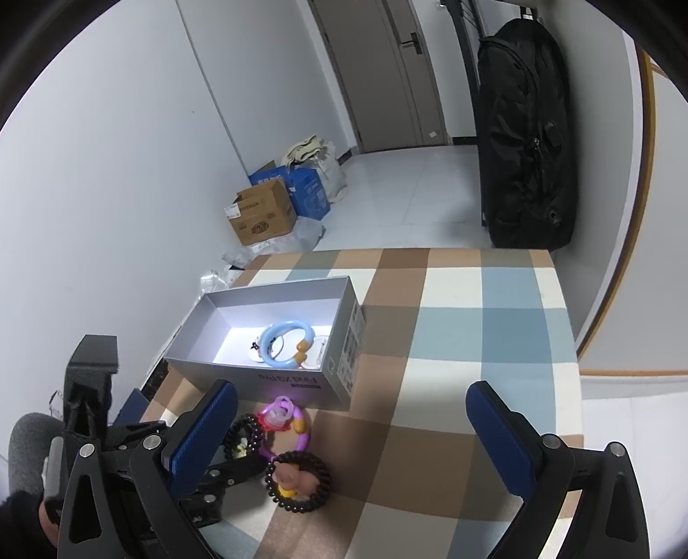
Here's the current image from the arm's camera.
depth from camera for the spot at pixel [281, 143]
155.7 cm
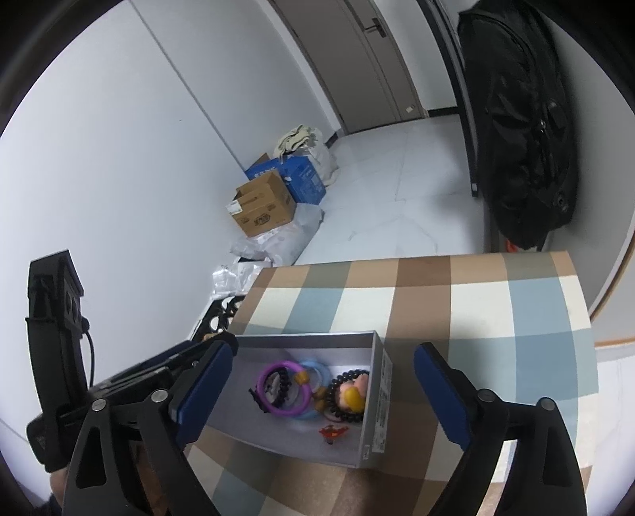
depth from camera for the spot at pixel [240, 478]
17.3 cm
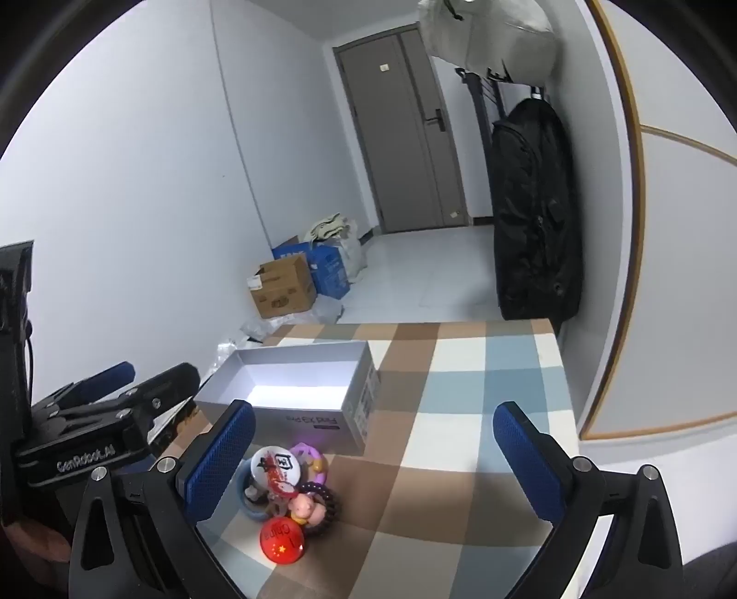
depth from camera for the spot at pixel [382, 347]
37.8 cm
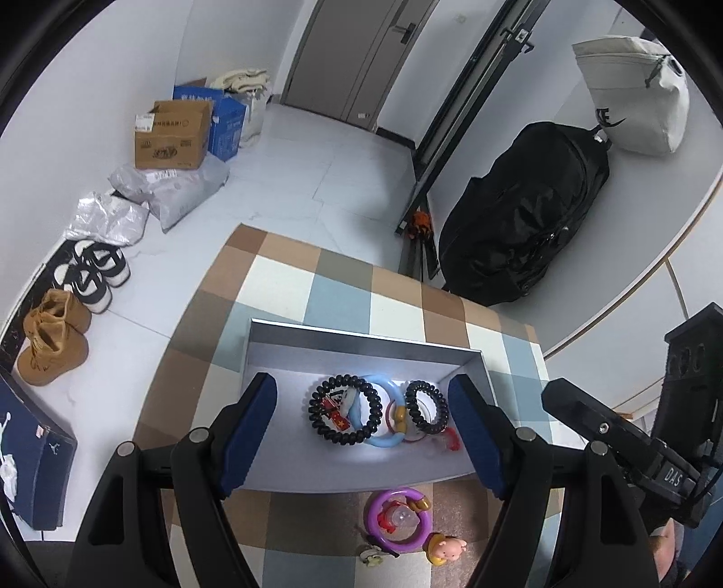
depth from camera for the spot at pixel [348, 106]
186.6 cm
